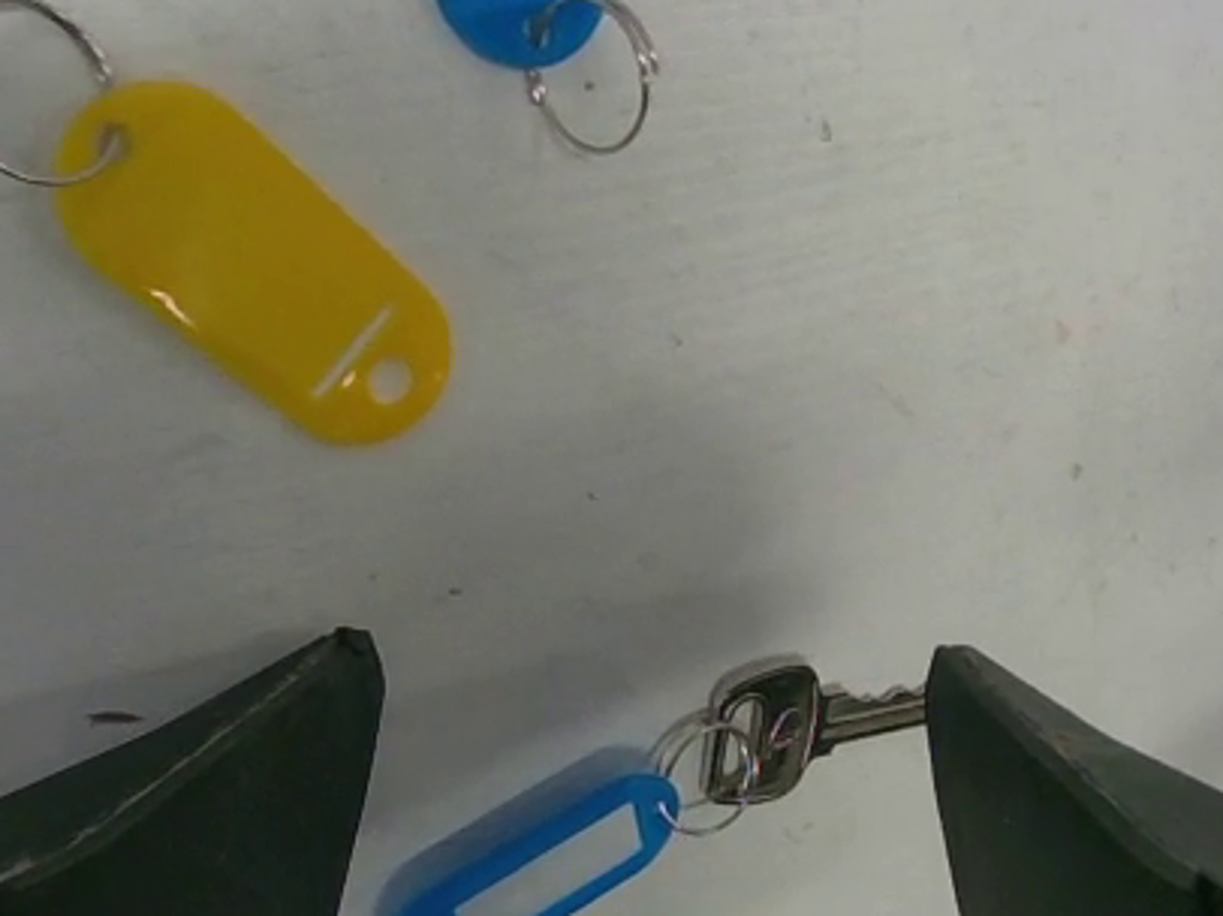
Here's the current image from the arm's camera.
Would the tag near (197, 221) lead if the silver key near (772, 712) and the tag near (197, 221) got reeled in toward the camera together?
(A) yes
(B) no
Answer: A
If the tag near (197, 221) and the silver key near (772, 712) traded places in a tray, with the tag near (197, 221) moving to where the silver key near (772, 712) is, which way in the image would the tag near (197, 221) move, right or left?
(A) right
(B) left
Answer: A
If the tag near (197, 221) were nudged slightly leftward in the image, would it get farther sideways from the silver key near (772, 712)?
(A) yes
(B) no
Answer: A
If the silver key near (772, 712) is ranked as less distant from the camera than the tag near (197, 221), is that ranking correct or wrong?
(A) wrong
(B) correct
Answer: A
